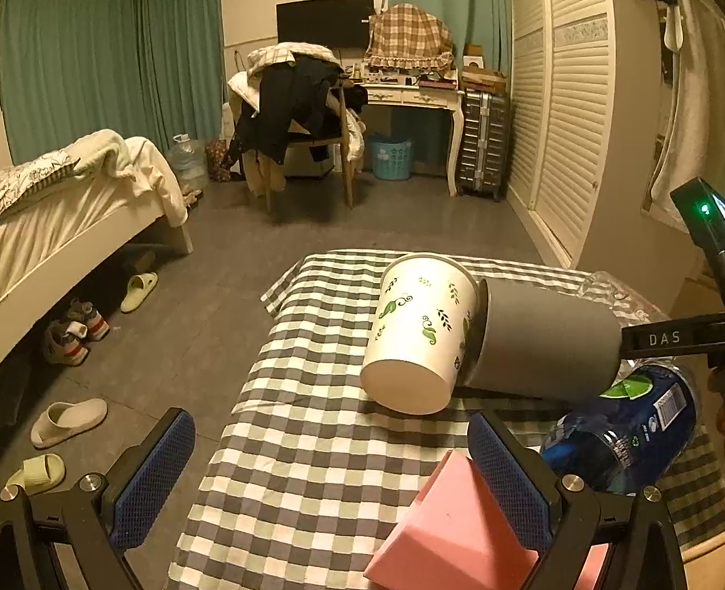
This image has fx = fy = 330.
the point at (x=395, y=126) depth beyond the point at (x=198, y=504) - 211 centimeters
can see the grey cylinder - yes
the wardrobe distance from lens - 111 centimeters
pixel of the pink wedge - (x=457, y=543)
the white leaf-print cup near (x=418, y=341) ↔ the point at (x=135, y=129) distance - 353 centimeters
